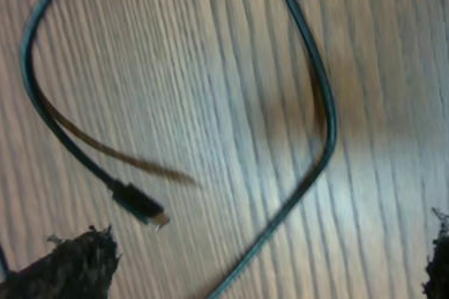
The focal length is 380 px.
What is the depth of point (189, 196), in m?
0.194
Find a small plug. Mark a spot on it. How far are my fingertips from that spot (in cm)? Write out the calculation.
Where the fingertips would meet: at (275, 254), depth: about 9.5 cm
Small plug: at (144, 209), depth: about 20.0 cm
Forward = object depth - fingertip depth = 20.0 - 9.5 = 10.5 cm
Right of the fingertips: about -7.0 cm
Down from the fingertips: about 1.5 cm
Straight-line distance = sqrt(forward^2 + right^2 + down^2) = sqrt(10.5^2 + (-7.0)^2 + 1.5^2) = 12.7 cm
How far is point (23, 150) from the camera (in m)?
0.204
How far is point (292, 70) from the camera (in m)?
0.174
